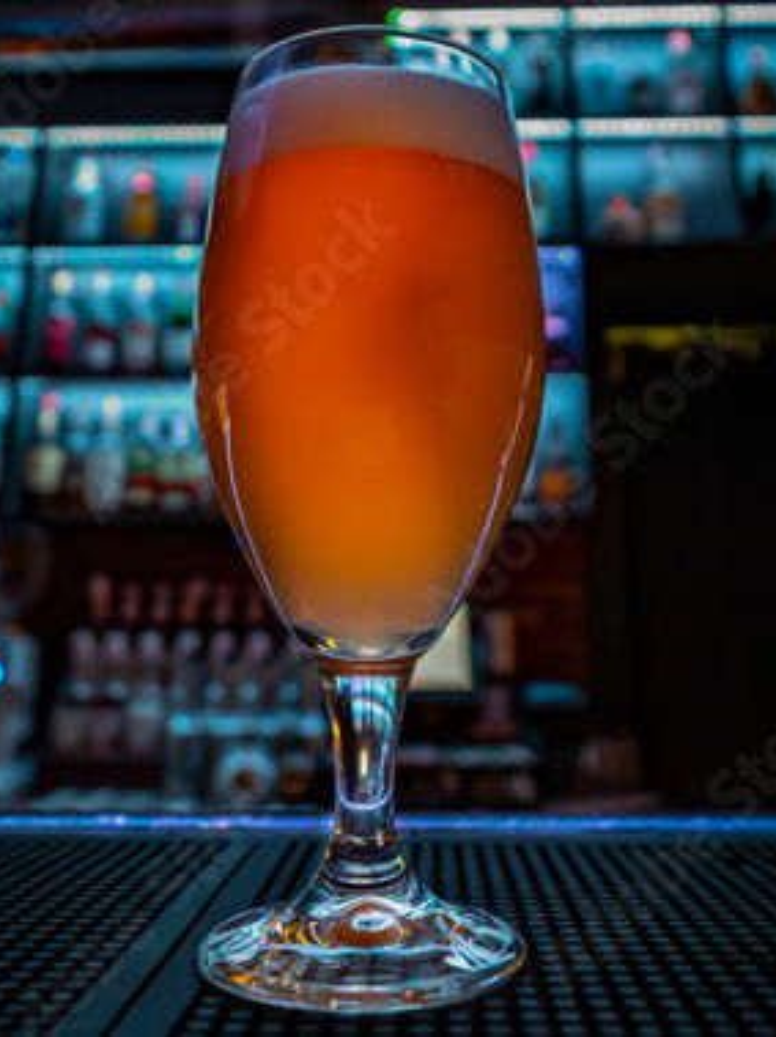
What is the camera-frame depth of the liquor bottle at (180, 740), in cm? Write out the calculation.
Opposite edges: (183, 664), (183, 799)
Physical size across the line of sight ~ 34.3 cm
Size in pixels = 799 - 664 = 135 px
Focal length ~ 1030 px
Depth = focal length * physical size / size in pixels = 1030 * 34.3 / 135 = 261.7 cm
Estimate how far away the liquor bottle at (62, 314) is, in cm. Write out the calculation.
Opposite edges: (68, 269), (54, 371)
Physical size across the line of sight ~ 32.7 cm
Size in pixels = sqrt((68 - 54)**2 + (371 - 269)**2) = 103 px
Depth = focal length * physical size / size in pixels = 1030 * 32.7 / 103 = 327.0 cm
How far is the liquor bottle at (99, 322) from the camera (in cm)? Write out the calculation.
Opposite edges: (98, 269), (98, 375)
Physical size across the line of sight ~ 32.7 cm
Size in pixels = 375 - 269 = 106 px
Depth = focal length * physical size / size in pixels = 1030 * 32.7 / 106 = 317.7 cm
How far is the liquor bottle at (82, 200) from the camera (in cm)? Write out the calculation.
Opposite edges: (89, 156), (80, 244)
Physical size across the line of sight ~ 29.0 cm
Size in pixels = sqrt((89 - 80)**2 + (244 - 156)**2) = 88 px
Depth = focal length * physical size / size in pixels = 1030 * 29.0 / 88 = 339.4 cm
